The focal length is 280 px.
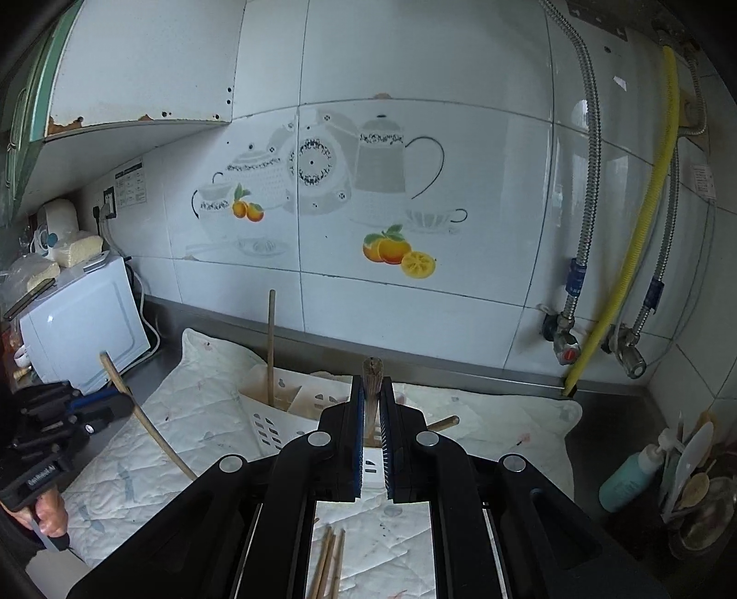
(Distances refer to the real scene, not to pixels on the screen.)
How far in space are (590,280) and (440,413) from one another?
304mm

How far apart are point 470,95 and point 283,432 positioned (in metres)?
0.461

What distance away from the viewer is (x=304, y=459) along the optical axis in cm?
6.9

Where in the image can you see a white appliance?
(83, 322)

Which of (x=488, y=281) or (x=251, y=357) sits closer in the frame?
(x=488, y=281)

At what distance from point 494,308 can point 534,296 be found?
2.38 inches

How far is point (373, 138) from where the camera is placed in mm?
306

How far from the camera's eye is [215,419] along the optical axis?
0.417m

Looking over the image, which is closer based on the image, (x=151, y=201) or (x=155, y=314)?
(x=151, y=201)

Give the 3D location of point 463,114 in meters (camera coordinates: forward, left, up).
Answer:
(0.262, -0.114, 0.236)

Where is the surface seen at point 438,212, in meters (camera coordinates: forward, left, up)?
(0.330, -0.088, 0.125)

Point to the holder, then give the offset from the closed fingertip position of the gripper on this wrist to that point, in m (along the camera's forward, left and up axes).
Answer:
(276, 419), offset (0.165, 0.105, -0.083)

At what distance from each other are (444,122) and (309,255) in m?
0.264

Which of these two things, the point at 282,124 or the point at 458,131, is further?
the point at 282,124

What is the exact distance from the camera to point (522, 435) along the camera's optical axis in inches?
15.53

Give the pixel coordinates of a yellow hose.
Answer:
(645,230)

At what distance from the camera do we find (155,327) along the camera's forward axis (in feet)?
1.953

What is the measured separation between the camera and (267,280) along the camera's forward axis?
17.73 inches

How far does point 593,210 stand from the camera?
0.228m

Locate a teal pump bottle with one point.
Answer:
(631, 479)

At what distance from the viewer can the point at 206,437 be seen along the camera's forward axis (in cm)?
38.1
